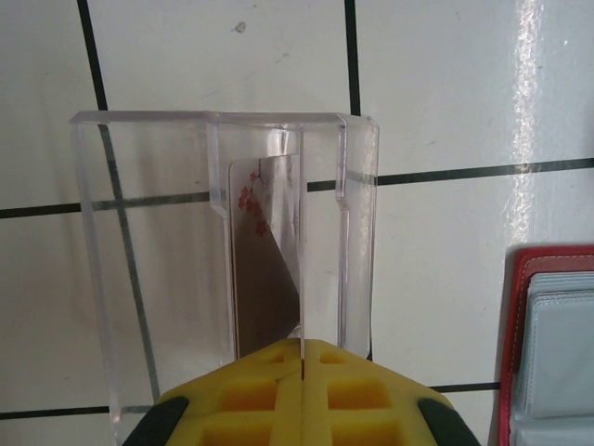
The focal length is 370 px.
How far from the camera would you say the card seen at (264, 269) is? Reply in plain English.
Its depth is about 3.6 inches.

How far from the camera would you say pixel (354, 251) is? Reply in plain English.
Its depth is about 6.1 inches.

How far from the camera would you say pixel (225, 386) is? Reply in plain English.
Its depth is about 2.7 inches.

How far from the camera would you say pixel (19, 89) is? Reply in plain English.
Its depth is about 5.7 inches.

